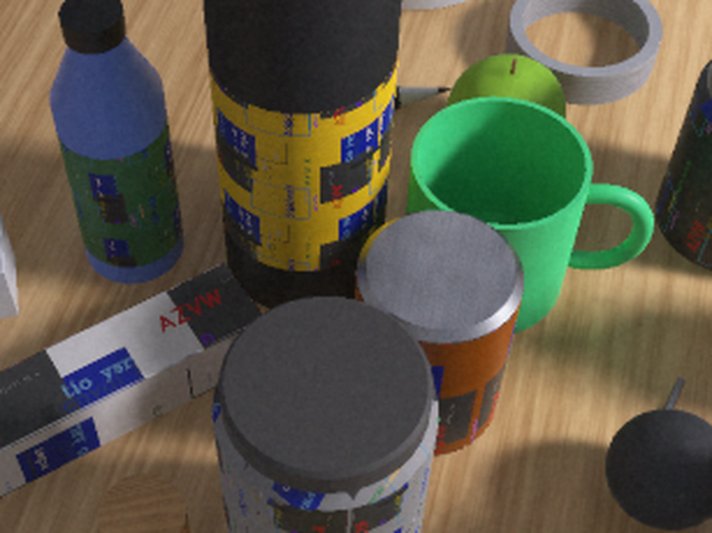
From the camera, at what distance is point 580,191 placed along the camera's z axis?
1.981 feet

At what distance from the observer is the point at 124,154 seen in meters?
0.593

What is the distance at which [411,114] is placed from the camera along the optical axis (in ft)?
2.489

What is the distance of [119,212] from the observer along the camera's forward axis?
0.625m
